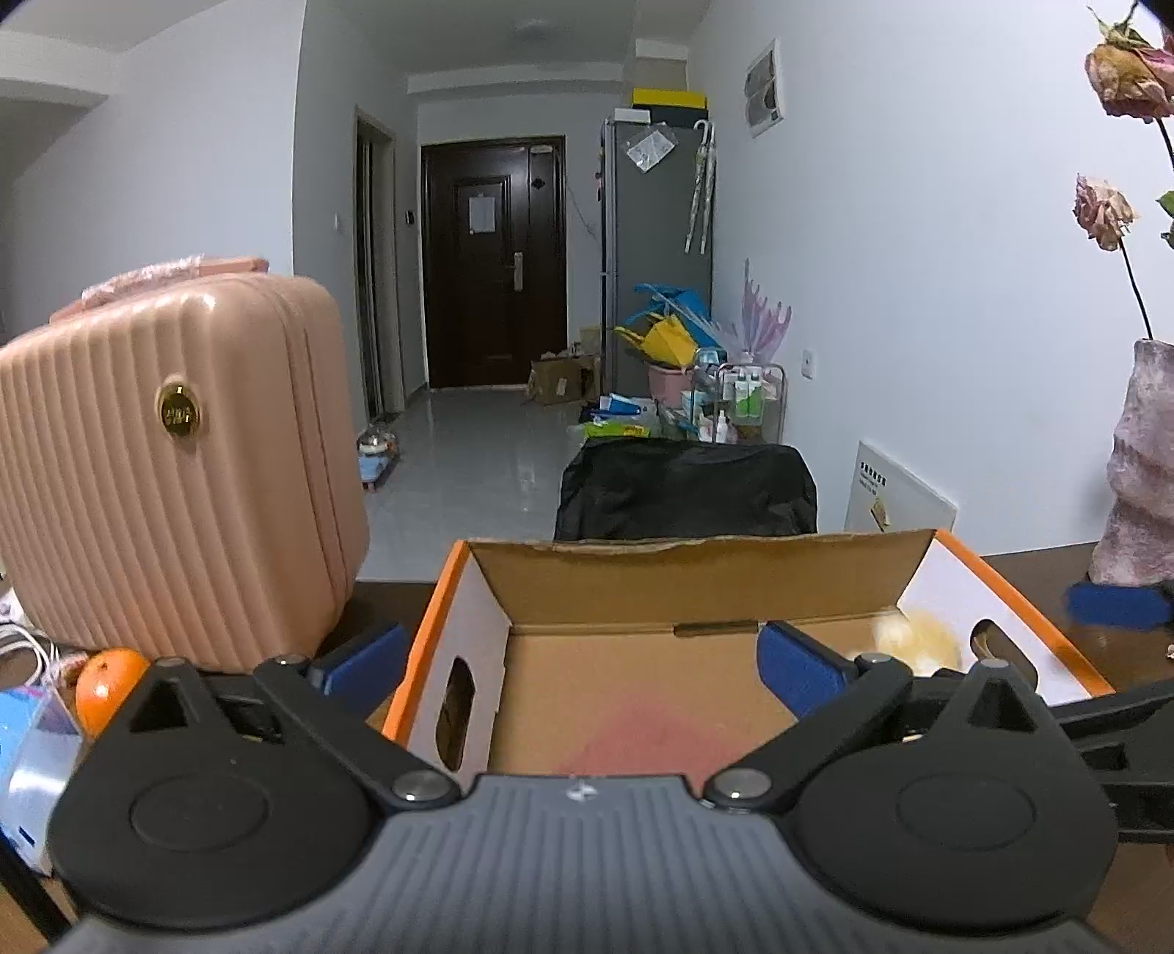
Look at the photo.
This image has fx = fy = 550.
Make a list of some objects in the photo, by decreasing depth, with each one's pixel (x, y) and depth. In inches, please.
small cardboard box: [591, 337], 170.8 in
brown door: [494, 233], 160.4 in
small cardboard box: [558, 380], 156.1 in
gray refrigerator: [646, 215], 98.3 in
yellow bag: [668, 342], 92.3 in
white electrical panel: [763, 90], 61.5 in
white electrical panel: [885, 497], 45.3 in
black chair: [618, 489], 42.4 in
open cardboard box: [531, 659], 12.7 in
pink suitcase: [179, 475], 8.7 in

